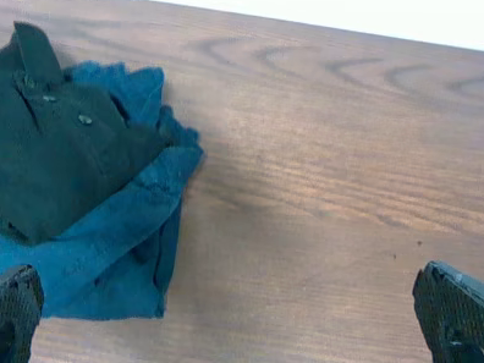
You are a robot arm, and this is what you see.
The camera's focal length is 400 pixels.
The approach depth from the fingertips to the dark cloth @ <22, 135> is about 21 centimeters.
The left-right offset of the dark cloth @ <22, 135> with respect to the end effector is 16 centimeters to the left.
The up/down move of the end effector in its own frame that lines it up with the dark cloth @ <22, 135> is 6 centimeters down.
